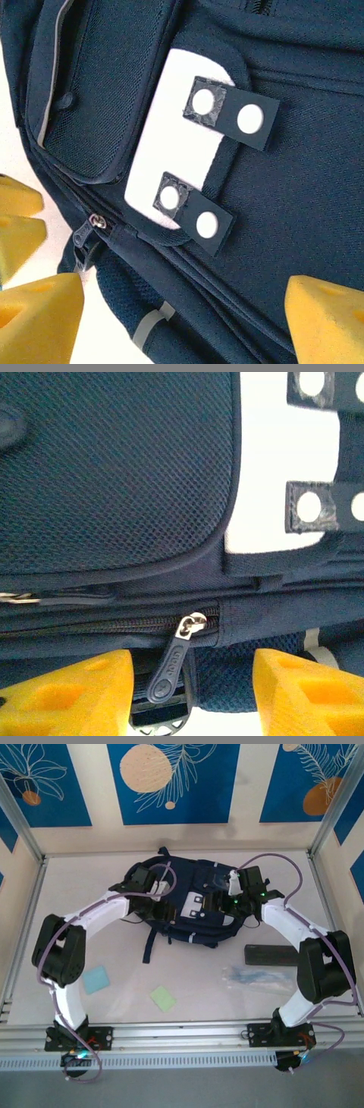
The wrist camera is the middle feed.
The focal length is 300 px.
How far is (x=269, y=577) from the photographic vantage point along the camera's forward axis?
141 millimetres

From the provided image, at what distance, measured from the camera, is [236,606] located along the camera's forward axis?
0.143m

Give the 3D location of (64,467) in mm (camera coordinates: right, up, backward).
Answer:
(-39, 28, -98)

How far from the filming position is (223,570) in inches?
5.46

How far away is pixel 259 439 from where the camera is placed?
132 millimetres

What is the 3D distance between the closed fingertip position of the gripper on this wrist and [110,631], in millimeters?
44

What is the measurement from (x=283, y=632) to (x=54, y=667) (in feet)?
0.365

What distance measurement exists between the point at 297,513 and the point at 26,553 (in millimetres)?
116

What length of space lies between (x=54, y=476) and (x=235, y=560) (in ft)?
0.265

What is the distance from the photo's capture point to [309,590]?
6.24 inches

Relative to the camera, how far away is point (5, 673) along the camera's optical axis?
113 millimetres

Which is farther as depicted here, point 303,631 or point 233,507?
point 303,631

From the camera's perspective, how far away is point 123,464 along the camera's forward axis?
0.104 metres

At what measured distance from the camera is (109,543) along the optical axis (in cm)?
10.3

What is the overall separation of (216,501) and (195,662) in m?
0.079

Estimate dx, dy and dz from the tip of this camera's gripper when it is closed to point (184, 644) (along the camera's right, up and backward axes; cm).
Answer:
(-0.2, -0.5, -3.7)

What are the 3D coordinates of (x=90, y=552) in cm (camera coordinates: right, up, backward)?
(-3.1, 0.1, -10.1)

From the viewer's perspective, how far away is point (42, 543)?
0.316ft

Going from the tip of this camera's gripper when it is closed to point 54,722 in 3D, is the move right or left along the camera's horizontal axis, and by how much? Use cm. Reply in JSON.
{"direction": "left", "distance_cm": 2.9}

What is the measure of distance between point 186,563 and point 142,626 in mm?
36

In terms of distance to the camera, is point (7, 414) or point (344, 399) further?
point (344, 399)

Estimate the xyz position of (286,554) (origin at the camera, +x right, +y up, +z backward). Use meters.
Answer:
(0.050, 0.000, -0.142)

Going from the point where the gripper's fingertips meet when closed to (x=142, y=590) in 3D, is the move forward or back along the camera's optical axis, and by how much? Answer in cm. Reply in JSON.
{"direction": "forward", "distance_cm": 3.4}

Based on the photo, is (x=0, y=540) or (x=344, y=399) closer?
(x=0, y=540)

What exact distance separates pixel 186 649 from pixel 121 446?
0.285 feet
